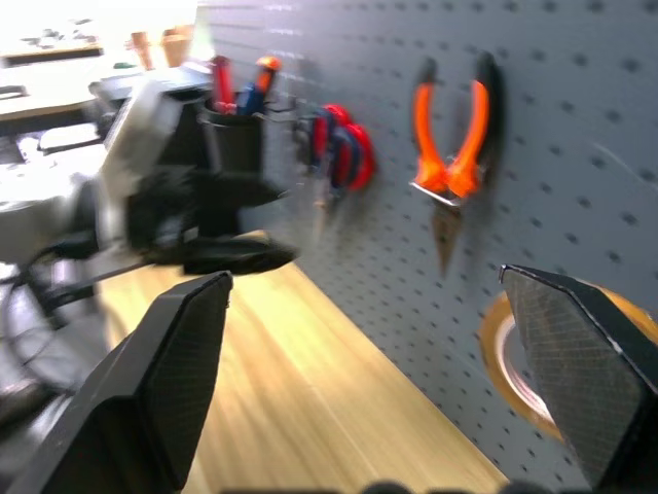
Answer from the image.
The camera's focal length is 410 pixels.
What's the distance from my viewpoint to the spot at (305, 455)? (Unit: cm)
~38.2 cm
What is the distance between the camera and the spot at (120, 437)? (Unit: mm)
~62 mm
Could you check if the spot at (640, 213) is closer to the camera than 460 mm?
yes
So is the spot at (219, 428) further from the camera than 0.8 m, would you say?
no
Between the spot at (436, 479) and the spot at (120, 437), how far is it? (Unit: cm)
~37.1 cm
